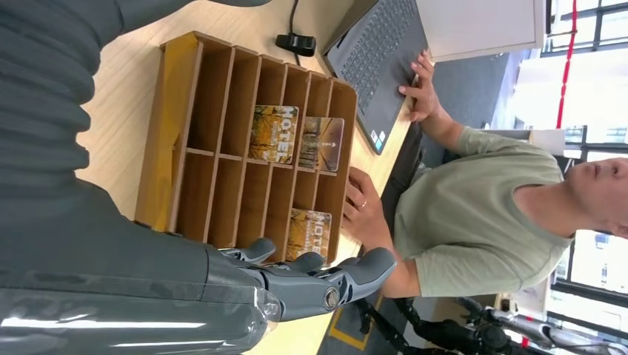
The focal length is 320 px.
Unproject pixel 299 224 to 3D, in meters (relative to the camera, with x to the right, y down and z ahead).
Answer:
(-0.014, 0.046, 0.340)

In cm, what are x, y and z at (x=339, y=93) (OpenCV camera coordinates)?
(3.0, -9.8, 35.4)

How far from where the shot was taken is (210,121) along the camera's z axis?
309 mm

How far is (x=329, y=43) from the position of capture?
0.528 meters

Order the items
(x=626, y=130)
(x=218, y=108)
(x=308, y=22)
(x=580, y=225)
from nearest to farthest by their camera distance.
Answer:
(x=218, y=108) < (x=308, y=22) < (x=580, y=225) < (x=626, y=130)

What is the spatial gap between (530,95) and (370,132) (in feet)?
16.131

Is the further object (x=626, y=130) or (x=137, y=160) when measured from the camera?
(x=626, y=130)

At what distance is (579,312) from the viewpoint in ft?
11.272

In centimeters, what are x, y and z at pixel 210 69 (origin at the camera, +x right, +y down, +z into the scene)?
(-10.1, -11.0, 31.2)

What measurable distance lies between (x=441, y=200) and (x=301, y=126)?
2.147 feet

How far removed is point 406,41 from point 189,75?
0.574 meters

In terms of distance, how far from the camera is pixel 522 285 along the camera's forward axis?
2.428ft

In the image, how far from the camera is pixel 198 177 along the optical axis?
31.5cm

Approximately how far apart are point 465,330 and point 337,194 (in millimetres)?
1800

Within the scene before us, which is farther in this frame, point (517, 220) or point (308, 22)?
point (517, 220)

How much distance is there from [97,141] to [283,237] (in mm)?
202

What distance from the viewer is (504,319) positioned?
179.4 cm

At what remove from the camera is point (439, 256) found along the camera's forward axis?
76.4cm

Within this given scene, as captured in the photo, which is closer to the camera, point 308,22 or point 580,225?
point 308,22

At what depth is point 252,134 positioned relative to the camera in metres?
0.323

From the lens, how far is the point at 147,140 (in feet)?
1.105

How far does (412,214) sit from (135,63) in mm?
789

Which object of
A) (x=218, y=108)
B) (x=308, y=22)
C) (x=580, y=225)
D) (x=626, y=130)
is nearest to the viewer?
(x=218, y=108)
